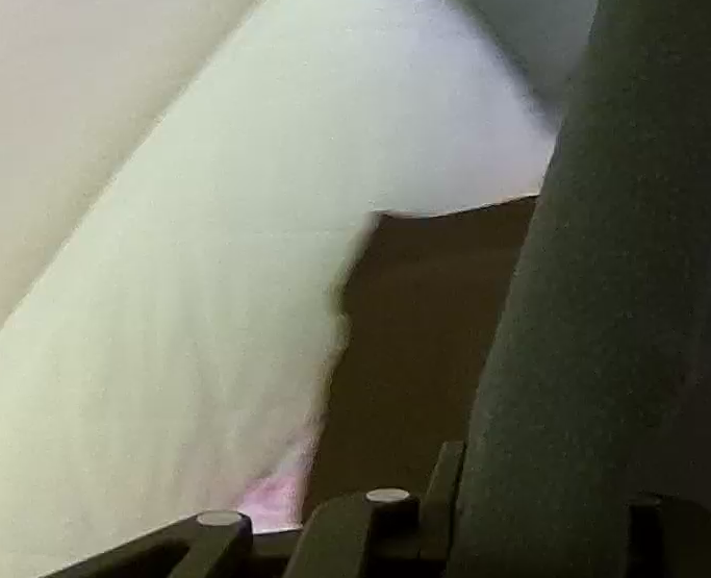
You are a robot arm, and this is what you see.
Need depth of the point at (343,568) from the camera.
A. 3.3 in
B. 2.0 in
A
If I'm looking through this camera, how far away is the point at (365,444)?
A. 19.0 in
B. 31.3 in
A
How far off is the point at (398,365) from whoever took this picture?
A. 19.7 in
B. 11.4 in
A
how far away is the point at (10,219) from the point at (479,227)
A. 34.1 in
B. 22.6 in
B
how much further is the point at (333,109) than the point at (479,227) from the cam
A. 11.9 in
B. 1.4 in
C. 2.9 in
D. 5.8 in
D
